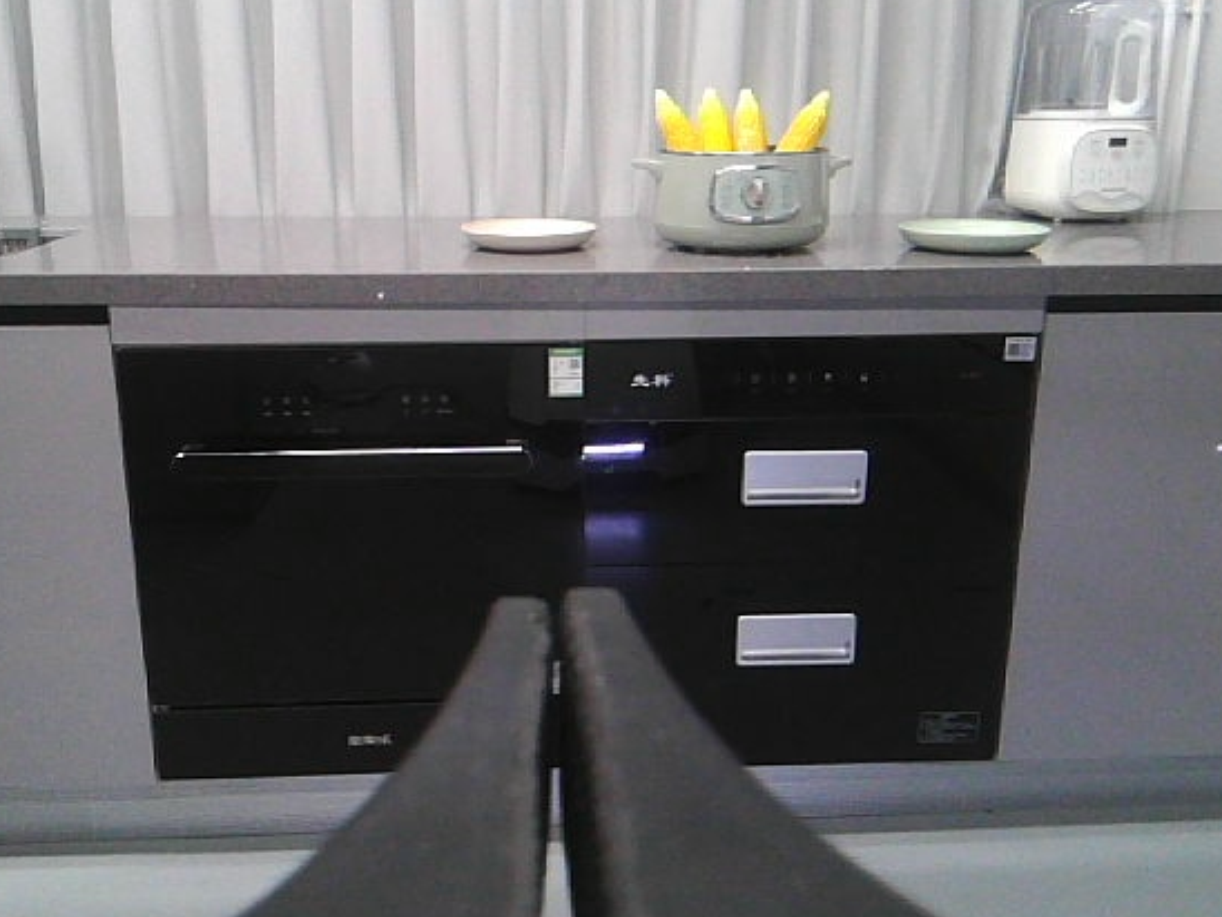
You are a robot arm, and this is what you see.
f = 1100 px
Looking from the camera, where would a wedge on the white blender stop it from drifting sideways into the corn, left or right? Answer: left
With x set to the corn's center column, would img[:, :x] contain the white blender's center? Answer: no
